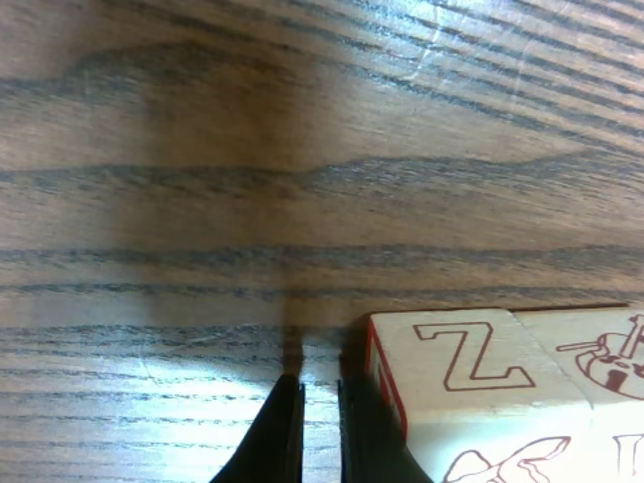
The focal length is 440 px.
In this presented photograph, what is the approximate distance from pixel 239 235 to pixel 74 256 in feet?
0.101

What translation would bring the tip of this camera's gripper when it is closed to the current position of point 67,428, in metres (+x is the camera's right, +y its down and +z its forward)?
(-0.054, 0.008, 0.000)

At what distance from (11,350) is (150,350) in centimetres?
2.7

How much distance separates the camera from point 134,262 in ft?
0.267

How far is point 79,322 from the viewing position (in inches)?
3.36

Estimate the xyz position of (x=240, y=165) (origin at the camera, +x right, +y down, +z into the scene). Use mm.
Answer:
(-14, -13, 76)

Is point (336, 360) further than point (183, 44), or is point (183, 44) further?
point (336, 360)

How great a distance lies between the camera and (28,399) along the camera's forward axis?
0.300 feet

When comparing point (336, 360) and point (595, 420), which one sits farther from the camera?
point (336, 360)

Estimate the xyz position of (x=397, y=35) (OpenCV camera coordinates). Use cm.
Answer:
(1.2, -3.3, 7.0)

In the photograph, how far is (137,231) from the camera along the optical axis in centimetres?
7.9

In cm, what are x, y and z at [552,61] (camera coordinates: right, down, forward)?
(3.9, -3.1, 7.4)

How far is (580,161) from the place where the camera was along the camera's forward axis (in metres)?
0.082

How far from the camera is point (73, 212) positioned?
0.251ft

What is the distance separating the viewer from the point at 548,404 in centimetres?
6.6

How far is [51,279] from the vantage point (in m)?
0.081

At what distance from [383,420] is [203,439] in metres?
0.051

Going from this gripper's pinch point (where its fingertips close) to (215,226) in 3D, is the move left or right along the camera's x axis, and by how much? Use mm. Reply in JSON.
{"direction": "left", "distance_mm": 17}

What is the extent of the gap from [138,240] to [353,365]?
5.2 cm

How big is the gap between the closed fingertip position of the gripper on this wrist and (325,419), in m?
0.011

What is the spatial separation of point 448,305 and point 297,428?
4.0 cm

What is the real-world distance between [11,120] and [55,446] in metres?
0.073

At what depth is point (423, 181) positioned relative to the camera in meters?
0.081
